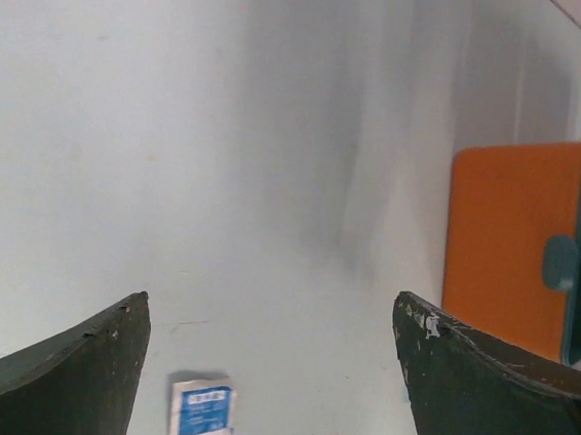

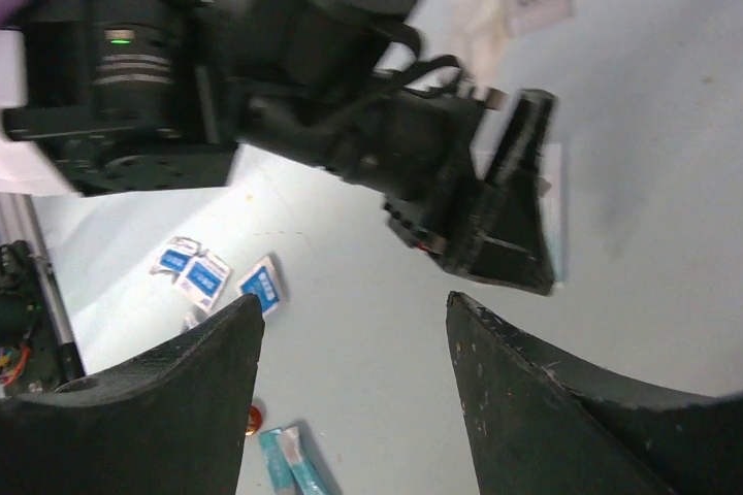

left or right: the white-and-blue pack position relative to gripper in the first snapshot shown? left
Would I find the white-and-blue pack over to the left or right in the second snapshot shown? left
